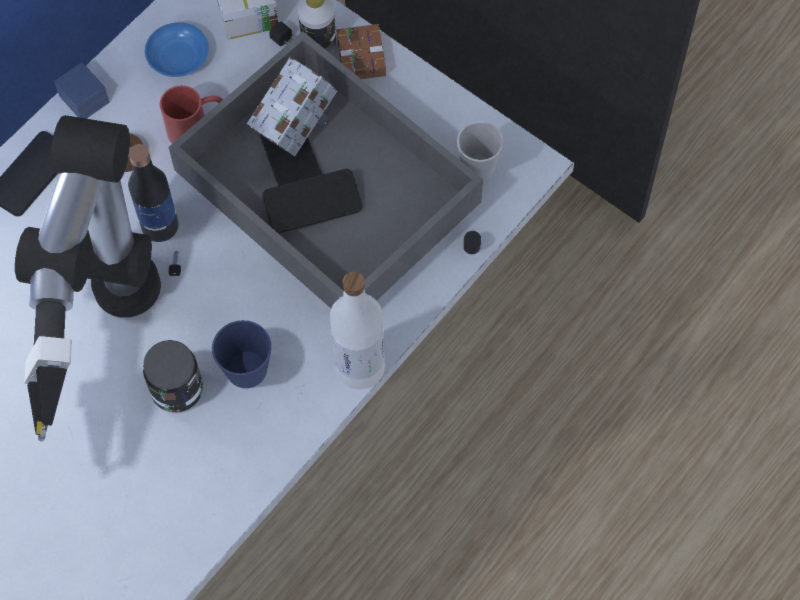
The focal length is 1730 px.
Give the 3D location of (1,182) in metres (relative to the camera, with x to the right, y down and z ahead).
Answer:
(-0.642, -0.189, 2.793)

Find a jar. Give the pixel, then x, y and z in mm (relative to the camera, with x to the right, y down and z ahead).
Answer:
[172,376], at (-334, 112, 2543)

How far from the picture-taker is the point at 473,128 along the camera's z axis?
9.030ft

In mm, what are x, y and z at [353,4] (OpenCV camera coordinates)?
(-96, -613, 3595)

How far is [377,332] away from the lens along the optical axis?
248.9cm

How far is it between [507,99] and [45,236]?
1283 millimetres

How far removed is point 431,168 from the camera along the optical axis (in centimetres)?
280.2

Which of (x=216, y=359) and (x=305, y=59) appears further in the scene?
(x=305, y=59)

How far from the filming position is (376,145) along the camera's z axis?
2822mm

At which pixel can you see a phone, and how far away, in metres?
(312,200), 2.750 metres

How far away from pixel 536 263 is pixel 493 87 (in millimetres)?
361

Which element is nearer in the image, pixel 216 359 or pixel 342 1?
pixel 216 359

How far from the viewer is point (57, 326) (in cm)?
242.1

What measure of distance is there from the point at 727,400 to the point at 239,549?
96.4cm

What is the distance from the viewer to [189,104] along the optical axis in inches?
111.02

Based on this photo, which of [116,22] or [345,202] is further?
[116,22]

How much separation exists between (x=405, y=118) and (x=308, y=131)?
16.0cm

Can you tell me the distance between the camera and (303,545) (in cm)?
319.0

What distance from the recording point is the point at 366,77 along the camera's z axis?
287.6 cm
